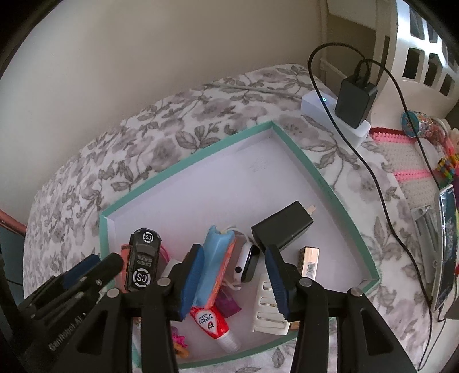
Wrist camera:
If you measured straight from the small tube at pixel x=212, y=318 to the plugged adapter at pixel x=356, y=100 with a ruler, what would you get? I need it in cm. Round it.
around 29 cm
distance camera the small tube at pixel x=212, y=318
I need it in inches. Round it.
around 6 in
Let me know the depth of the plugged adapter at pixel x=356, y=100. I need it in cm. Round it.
around 15 cm
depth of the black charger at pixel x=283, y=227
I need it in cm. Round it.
around 15 cm
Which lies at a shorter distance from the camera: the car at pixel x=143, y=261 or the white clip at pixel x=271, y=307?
the white clip
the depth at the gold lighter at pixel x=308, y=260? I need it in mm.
around 146 mm
